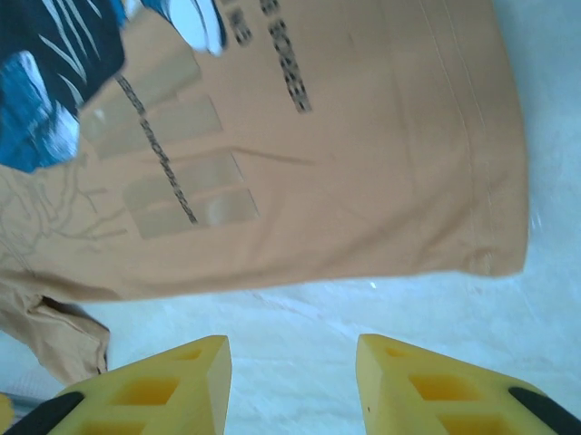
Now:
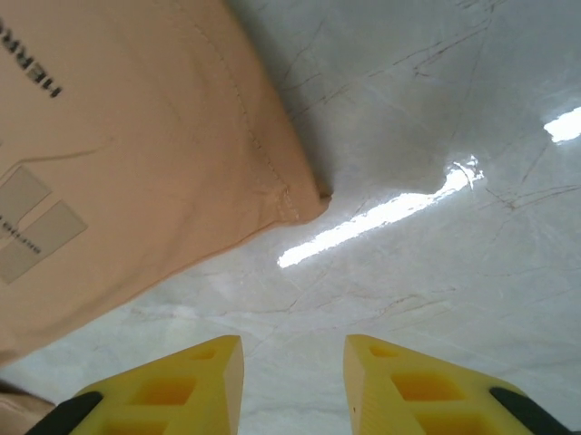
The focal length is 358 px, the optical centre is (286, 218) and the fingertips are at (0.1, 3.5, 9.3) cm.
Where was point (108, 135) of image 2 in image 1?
[330, 154]
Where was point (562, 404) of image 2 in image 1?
out of view
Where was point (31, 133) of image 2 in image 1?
[258, 130]
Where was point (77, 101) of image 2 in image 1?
[320, 121]
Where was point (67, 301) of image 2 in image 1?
[194, 269]
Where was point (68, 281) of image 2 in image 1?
[207, 253]
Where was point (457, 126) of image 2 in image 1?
out of view
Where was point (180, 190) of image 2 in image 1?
[373, 216]
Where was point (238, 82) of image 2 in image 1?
[491, 148]
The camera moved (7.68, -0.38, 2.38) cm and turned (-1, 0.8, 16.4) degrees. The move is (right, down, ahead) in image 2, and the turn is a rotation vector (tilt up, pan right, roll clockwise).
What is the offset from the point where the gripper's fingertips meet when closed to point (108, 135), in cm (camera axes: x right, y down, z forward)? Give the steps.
In image 1: (330, 154)
Lens distortion: small
Corrected for the turn = (330, 154) rotated by (1, -0.8, -16.4) degrees = (304, 139)
Disparity in x = 304 - 108 = 196 px
Pixels from centre = 304 - 286 = 18 px
Depth = (focal length * move right - pixels from centre * move ahead) / disparity = (358 * 7.68 - 18 * 2.38) / 196 = (2749.44 - 42.84) / 196 = 2706.6 / 196 = 13.8 cm
Right of the camera = (x - centre x) * depth / focal length = (108 - 286) * 13.8 / 358 = -6.9 cm
Down from the camera = (y - centre y) * depth / focal length = (135 - 218) * 13.8 / 358 = -3.2 cm
Offset = (right, down, depth) - fingertips = (-6.9, -3.2, 13.8) - (0.1, 3.5, 9.3) = (-7.0, -6.7, 4.5) cm
Between the fingers? no
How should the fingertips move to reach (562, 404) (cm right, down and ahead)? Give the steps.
In image 1: out of view, so can't triangulate
Depth by eye ~ 15.1 cm
Right of the camera ~ 11.8 cm
Down from the camera ~ 7.9 cm
Offset = (right, down, depth) - fingertips = (11.8, 7.9, 15.1) - (0.1, 3.5, 9.3) = (11.7, 4.4, 5.8) cm
Between the fingers? no
